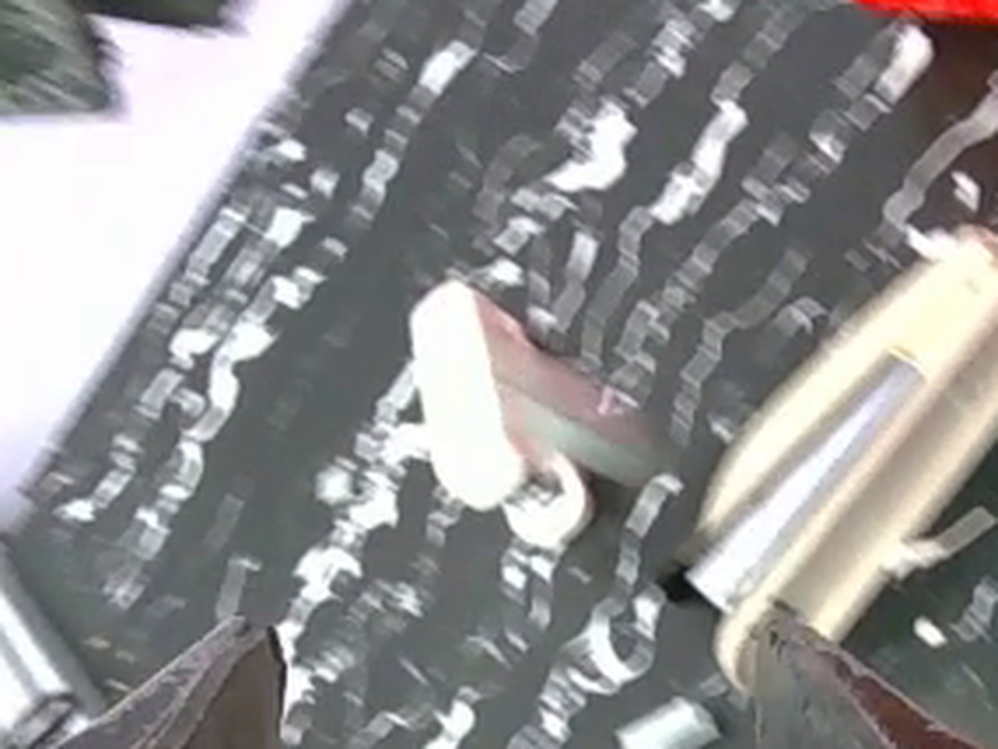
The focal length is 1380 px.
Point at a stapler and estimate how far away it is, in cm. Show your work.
Position in the image: (863, 446)
Endpoints: (786, 382), (942, 507)
Span in pixels = √((942 - 786)² + (507 - 382)²) = 200 px
Actual span ≈ 6.1 cm
Distance from the camera = focal length × actual span / span in pixels = 1380 × 6.1 / 200 = 42.1 cm
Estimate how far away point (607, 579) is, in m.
0.479
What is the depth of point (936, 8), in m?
0.464
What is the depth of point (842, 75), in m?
0.498
